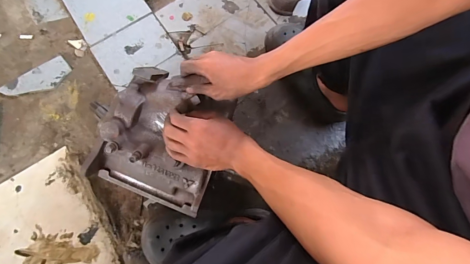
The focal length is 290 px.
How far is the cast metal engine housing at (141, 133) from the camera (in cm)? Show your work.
Edge pixels: (97, 128), (210, 173)
Actual size: about 21.6 cm
Size in pixels = sqrt((210 - 97)^2 + (173 - 128)^2) = 122 px
Depth = focal length * actual size / size in pixels = 290 * 21.6 / 122 = 51.3 cm
